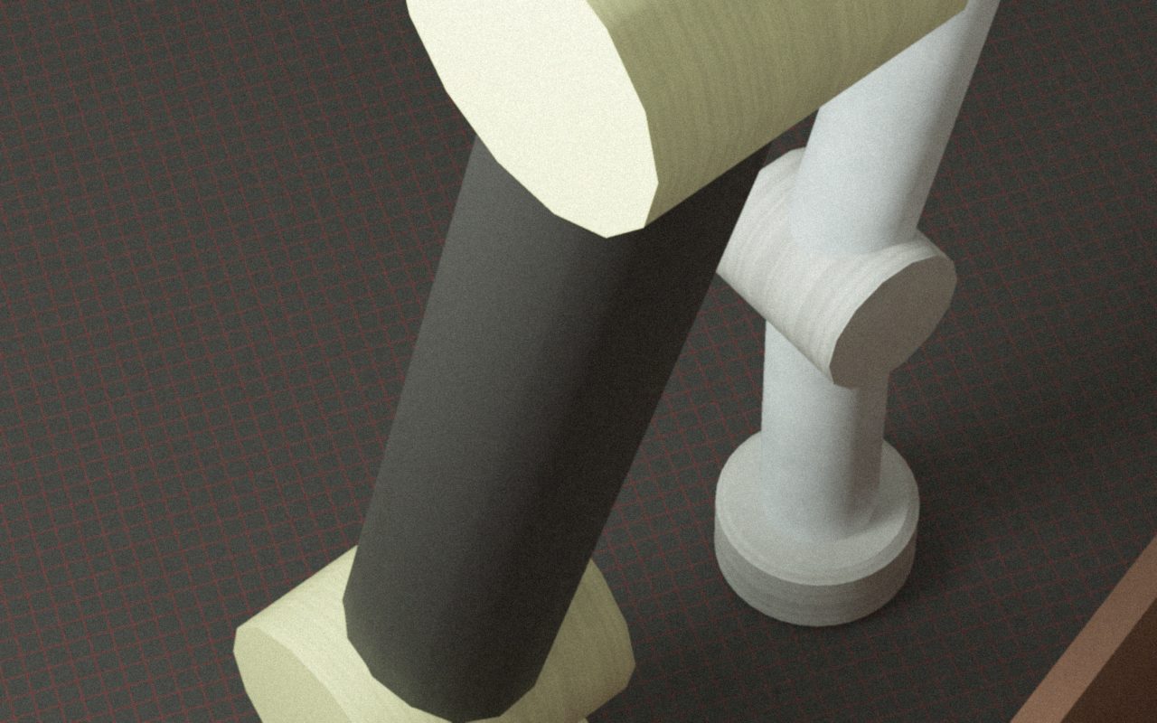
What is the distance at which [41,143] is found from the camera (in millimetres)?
1568

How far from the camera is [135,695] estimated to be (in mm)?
1411

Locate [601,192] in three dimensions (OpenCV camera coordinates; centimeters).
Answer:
(0.5, -3.7, 85.3)

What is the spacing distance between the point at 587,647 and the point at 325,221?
342mm

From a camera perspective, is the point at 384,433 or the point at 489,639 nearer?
the point at 489,639

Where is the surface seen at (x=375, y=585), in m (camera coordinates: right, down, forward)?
(-0.061, 0.068, 1.173)

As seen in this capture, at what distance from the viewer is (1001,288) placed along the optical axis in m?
1.518

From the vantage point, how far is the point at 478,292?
981 millimetres

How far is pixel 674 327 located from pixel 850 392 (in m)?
0.356

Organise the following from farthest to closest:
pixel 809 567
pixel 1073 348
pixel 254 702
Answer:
1. pixel 1073 348
2. pixel 809 567
3. pixel 254 702

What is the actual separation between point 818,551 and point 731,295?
5.95 inches

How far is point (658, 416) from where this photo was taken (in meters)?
1.483

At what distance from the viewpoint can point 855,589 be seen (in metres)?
1.405

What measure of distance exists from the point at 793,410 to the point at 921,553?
124 millimetres

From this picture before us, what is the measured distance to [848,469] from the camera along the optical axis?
137.0 cm

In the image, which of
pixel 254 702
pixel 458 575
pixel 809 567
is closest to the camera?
pixel 458 575

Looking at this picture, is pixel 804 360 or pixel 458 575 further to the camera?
pixel 804 360

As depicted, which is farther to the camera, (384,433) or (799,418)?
(384,433)

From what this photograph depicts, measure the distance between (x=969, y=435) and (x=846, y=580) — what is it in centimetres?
10.6

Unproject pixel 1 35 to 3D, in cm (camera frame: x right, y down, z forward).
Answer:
(-23.9, -13.5, 160.2)

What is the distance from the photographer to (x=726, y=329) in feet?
4.945

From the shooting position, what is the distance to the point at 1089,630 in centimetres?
116.2

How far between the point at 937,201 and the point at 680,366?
13.2cm
